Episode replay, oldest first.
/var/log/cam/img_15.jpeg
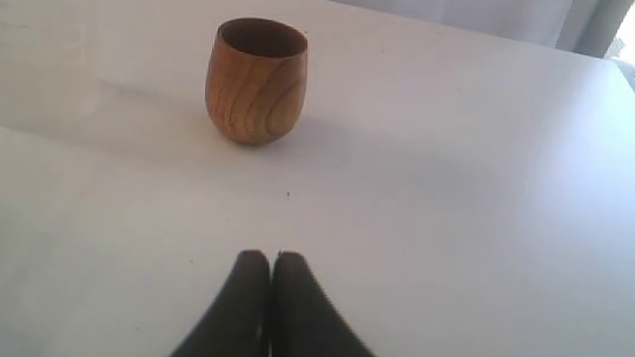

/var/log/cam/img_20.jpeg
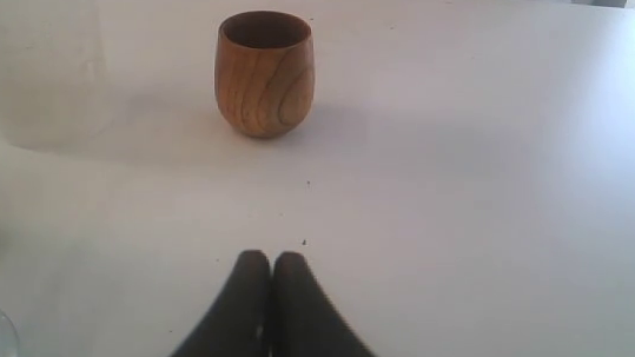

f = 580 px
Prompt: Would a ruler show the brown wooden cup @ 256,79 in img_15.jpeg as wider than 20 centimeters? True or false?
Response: False.

